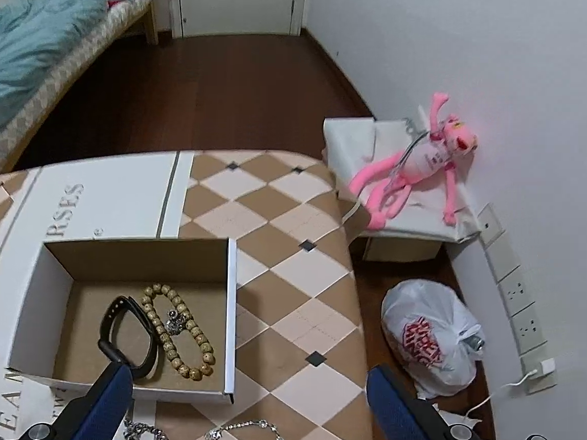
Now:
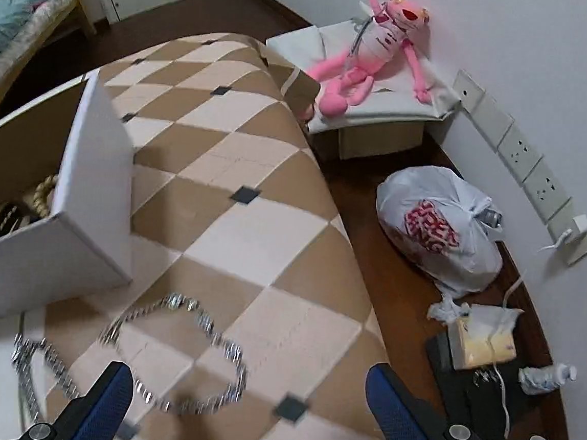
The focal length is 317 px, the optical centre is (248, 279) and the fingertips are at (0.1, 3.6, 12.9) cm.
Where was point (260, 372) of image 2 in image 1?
out of view
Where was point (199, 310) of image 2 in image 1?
[277, 433]
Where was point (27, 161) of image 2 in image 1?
[142, 267]
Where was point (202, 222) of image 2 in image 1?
[285, 372]
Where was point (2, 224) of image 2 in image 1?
[110, 313]
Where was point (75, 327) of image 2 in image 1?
[183, 423]
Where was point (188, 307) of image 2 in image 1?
[270, 430]
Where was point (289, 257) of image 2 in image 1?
[335, 411]
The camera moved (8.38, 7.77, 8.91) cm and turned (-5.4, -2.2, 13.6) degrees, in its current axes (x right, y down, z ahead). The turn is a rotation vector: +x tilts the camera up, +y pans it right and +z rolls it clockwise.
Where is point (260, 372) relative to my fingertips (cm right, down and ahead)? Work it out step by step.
Same point in image 1: out of view, so can't triangulate
Depth by eye ≈ 14.2 cm
Right of the camera = (x − centre x) × depth / focal length = (260 − 248) × 14.2 / 317 = 0.5 cm
Down from the camera = (y − centre y) × depth / focal length = (372 − 279) × 14.2 / 317 = 4.2 cm
From the fingertips = (right, down, depth) − fingertips = (0.5, 4.2, 14.2) − (0.1, 3.6, 12.9) = (0.4, 0.6, 1.3) cm
Between the fingers? maybe
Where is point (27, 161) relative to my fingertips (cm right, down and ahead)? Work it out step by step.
Same point in image 1: (142, 267)
Lens distortion: too large to triangulate
Depth by eye ≈ 19.1 cm
Right of the camera ≈ -17.4 cm
Down from the camera ≈ -9.3 cm
From the fingertips = (right, down, depth) − fingertips = (-17.4, -9.3, 19.1) − (0.1, 3.6, 12.9) = (-17.5, -12.9, 6.2) cm
Between the fingers? no
